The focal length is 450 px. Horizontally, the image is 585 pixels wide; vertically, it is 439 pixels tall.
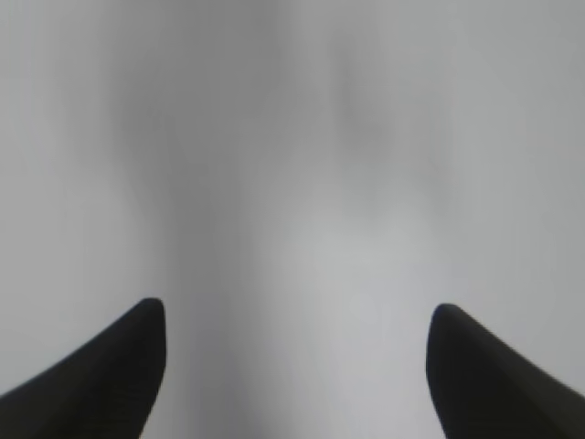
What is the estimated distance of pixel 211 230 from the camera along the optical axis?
22.5 cm

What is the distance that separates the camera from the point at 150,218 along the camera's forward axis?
227 mm

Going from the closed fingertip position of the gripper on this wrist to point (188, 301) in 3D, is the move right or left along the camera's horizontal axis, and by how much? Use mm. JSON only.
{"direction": "left", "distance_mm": 55}

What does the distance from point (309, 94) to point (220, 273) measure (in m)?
0.10

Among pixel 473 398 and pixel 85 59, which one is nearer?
pixel 473 398

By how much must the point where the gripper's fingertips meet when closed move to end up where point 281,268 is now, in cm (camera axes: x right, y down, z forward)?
(-0.8, 0.0, 10.5)

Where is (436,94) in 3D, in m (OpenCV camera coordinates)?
(0.067, -0.051, 0.210)

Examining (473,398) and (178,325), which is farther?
(178,325)

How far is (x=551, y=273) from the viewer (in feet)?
0.71

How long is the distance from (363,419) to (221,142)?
0.16m

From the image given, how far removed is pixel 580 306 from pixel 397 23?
0.16 metres

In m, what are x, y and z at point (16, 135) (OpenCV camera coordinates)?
(-0.138, -0.034, 0.227)

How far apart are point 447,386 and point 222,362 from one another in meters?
0.15

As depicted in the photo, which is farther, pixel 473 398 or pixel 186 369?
pixel 186 369

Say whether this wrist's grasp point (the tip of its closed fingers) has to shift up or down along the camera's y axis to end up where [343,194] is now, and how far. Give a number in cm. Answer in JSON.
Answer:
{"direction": "up", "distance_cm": 3.7}

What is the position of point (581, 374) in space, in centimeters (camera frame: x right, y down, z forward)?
(14.1, 8.3, 22.1)

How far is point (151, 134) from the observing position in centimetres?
22.2

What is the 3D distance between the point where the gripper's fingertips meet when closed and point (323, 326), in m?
0.11

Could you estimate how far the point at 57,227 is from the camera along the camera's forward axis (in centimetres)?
23.1

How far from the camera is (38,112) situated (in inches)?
8.86

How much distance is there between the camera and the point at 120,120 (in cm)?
22.3

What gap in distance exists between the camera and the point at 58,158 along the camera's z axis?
0.23m

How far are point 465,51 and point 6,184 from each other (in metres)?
0.23

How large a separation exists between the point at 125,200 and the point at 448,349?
0.18 meters

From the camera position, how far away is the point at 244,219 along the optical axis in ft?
0.73
